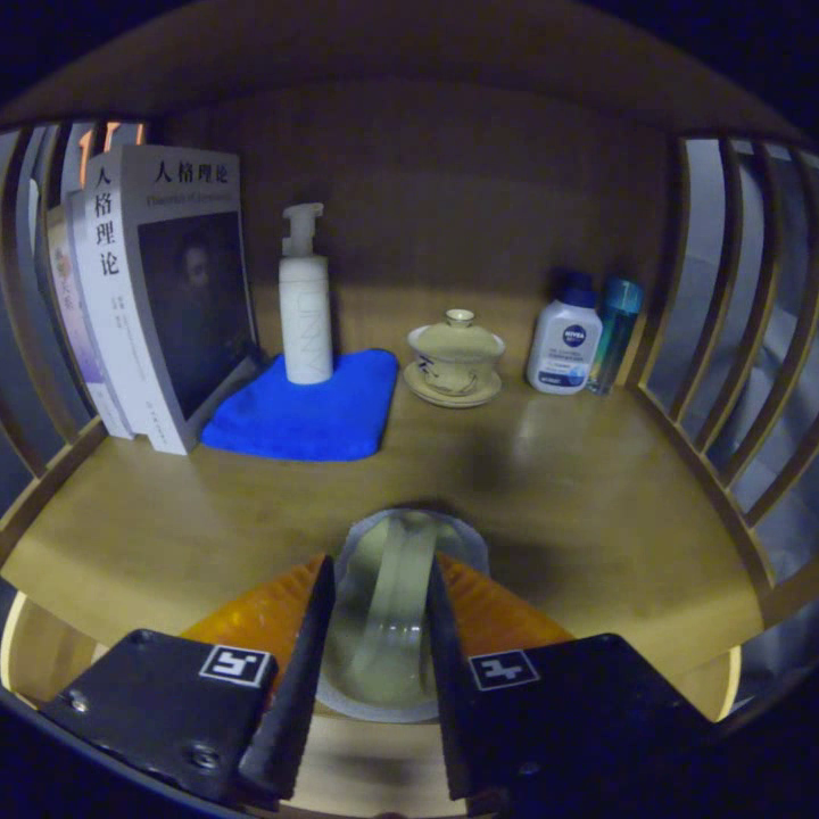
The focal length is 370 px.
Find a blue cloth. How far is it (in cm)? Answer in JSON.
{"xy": [288, 422], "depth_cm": 26.2}
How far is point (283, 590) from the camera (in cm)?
10.9
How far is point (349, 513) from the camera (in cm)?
21.3
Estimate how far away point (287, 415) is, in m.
0.269
